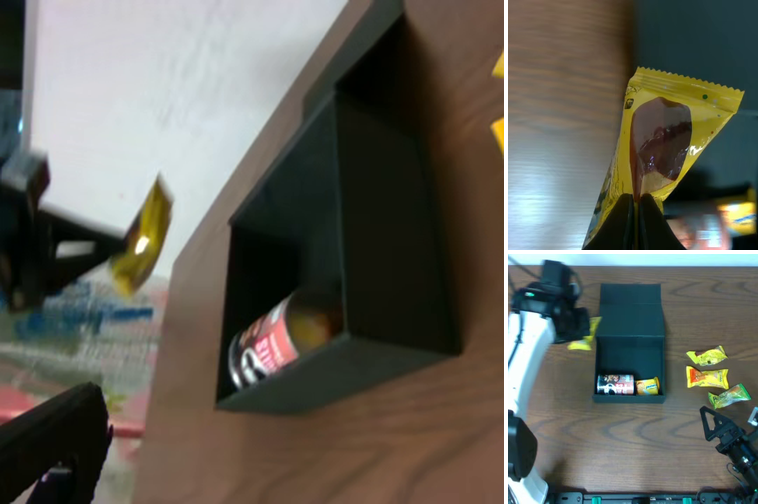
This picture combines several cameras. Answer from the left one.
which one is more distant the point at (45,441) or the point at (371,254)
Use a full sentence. From the camera's viewpoint, the farther of the point at (45,441) and the point at (371,254) is the point at (371,254).
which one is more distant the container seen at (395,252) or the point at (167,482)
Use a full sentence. From the camera's viewpoint, the farther of the container seen at (395,252) and the point at (167,482) is the point at (167,482).
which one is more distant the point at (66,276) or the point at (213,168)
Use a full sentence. From the camera's viewpoint, the farther of the point at (66,276) and the point at (213,168) is the point at (213,168).
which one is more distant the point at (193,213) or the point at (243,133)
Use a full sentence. From the camera's viewpoint, the farther of the point at (193,213) and the point at (243,133) is the point at (193,213).
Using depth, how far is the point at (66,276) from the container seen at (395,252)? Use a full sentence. The straight-line distance between the point at (66,276) and the container seen at (395,252) is 27.8 cm.
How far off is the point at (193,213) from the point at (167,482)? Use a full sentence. Taking depth into account, the point at (167,482) and the point at (193,213) are 51.1 cm apart.
